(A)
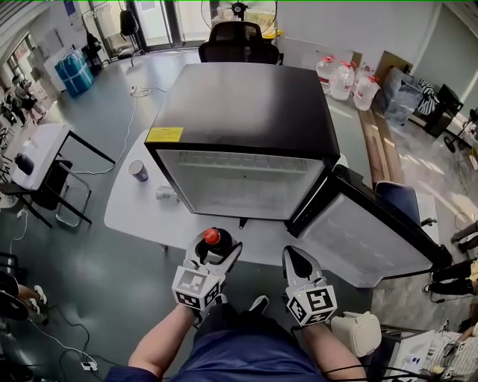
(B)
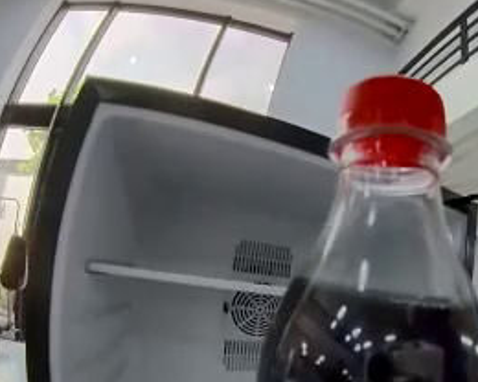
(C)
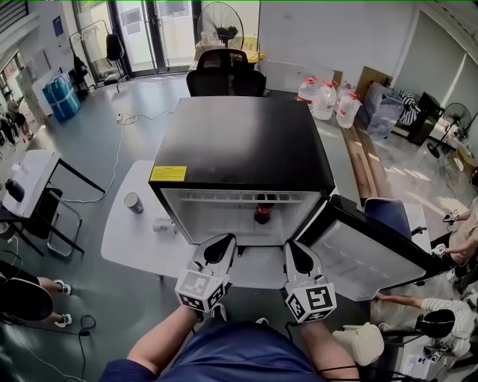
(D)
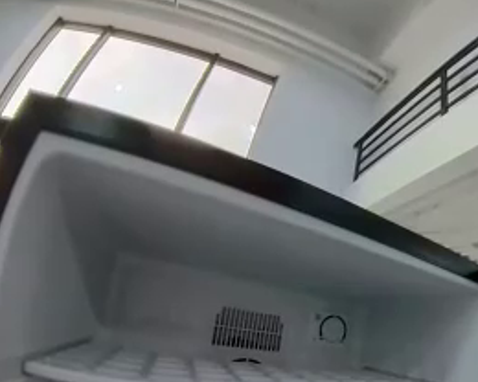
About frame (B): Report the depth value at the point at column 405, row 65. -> 306.4 centimetres
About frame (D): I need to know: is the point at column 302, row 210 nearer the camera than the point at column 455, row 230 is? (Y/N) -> Y
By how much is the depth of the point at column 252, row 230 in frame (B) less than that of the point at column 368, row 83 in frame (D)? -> 362.1 centimetres
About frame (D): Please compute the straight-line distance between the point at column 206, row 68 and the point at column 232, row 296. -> 442.4 centimetres
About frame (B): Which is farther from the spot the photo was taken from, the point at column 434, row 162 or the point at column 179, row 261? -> the point at column 179, row 261
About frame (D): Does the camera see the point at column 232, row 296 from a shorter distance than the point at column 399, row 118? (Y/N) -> Y
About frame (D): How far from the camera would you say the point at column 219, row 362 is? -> 29.5 centimetres
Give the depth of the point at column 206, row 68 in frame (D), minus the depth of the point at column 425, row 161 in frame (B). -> 423.6 centimetres
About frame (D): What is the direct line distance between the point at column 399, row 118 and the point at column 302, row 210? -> 319.5 centimetres
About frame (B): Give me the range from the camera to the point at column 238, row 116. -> 24.1 centimetres
